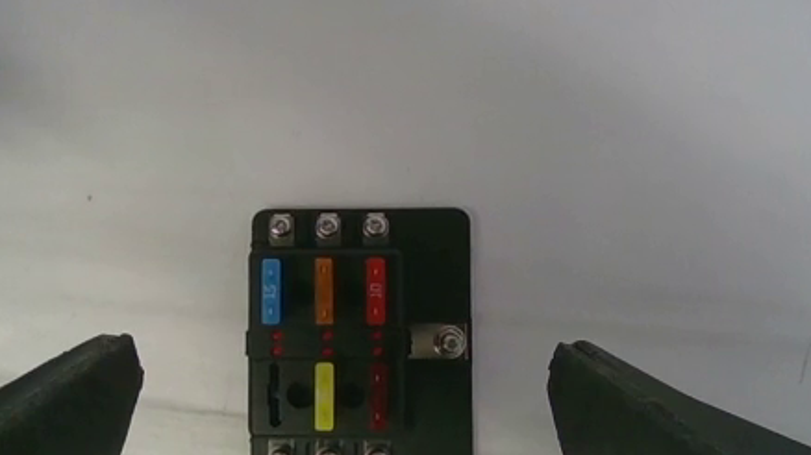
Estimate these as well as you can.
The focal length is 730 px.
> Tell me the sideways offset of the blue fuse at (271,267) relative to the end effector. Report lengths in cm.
1.9 cm left
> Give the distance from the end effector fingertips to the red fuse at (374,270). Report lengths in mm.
61 mm
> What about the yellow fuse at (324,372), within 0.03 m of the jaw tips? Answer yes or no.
No
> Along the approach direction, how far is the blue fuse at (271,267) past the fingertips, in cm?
5.1 cm
